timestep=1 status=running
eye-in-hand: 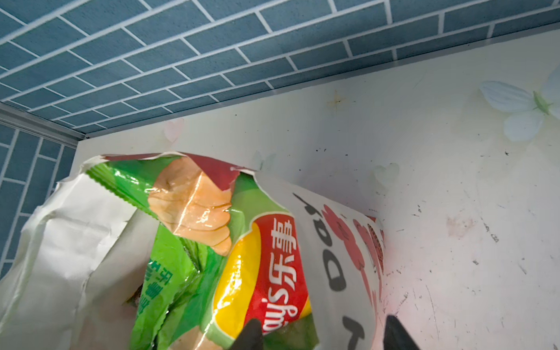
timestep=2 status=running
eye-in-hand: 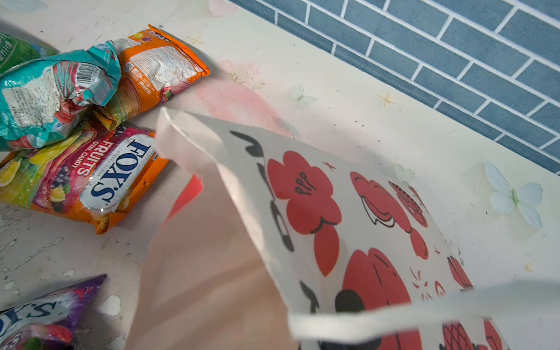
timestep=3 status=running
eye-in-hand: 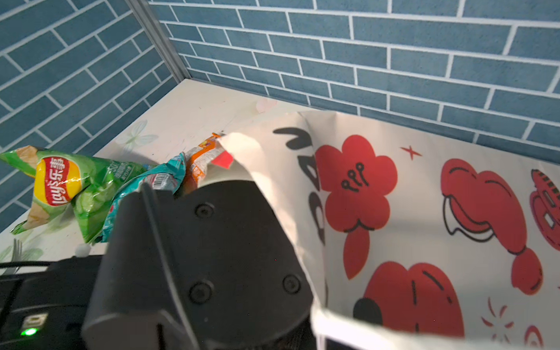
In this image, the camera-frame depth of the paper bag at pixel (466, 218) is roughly 12.9cm.
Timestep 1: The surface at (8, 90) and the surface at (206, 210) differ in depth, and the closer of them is the surface at (206, 210).
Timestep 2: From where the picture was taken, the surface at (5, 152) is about 30.8cm away.
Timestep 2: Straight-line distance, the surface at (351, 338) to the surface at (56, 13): 59.1cm.
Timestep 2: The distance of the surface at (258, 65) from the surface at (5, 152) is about 31.2cm.
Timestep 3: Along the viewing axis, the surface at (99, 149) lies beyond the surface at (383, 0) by 39.3cm.
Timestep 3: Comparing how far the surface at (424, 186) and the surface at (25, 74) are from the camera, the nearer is the surface at (424, 186).
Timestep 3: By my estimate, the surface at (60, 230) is 55.6cm from the camera.
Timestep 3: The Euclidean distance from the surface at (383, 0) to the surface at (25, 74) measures 68.9cm.
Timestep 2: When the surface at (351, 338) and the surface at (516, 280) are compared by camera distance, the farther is the surface at (516, 280).
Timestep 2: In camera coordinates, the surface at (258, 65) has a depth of 45.0cm.
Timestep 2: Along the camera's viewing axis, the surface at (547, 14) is 28.5cm out.
